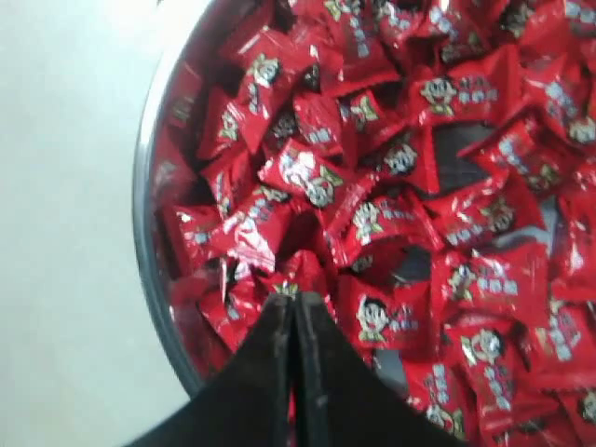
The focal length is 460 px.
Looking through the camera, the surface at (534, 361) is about 16.4 cm away.
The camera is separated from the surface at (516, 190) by 16.5 cm.
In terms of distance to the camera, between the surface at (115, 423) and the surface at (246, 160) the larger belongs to the surface at (115, 423).
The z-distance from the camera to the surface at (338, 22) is 17.0 cm.
